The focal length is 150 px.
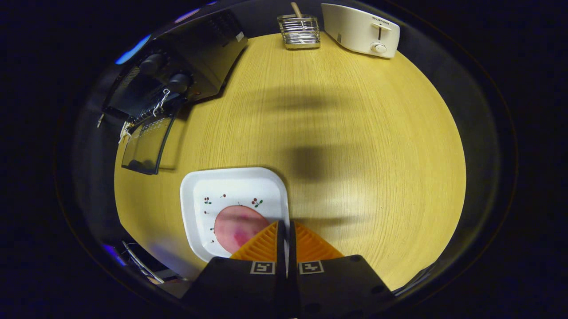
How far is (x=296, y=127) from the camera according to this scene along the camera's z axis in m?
0.17

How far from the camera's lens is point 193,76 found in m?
0.13

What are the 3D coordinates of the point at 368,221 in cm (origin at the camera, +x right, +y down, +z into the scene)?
(9.6, 7.7, 14.1)

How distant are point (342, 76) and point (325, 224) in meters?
0.24

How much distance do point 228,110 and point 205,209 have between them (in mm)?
169

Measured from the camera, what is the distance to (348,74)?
0.572ft

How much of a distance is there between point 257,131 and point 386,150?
0.17m

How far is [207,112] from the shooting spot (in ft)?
0.65

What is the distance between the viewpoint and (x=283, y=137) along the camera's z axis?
0.577 feet

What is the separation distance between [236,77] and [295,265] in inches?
11.76

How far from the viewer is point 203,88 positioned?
0.539 ft

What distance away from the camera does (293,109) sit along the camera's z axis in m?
0.18

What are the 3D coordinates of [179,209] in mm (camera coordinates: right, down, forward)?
(-188, 88, 190)

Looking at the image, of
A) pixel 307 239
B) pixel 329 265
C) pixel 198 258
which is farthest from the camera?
pixel 198 258

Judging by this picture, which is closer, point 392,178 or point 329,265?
point 329,265

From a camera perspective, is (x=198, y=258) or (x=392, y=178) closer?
(x=392, y=178)

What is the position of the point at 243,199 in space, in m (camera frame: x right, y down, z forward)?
(-0.053, 0.047, 0.165)

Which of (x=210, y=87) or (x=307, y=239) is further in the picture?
(x=210, y=87)

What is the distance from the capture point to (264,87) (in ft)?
0.62

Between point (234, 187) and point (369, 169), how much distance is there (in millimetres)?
166

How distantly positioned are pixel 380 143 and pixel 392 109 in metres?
0.07

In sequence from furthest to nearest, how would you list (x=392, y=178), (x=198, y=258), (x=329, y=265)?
1. (x=198, y=258)
2. (x=392, y=178)
3. (x=329, y=265)

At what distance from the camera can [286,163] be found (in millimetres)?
170
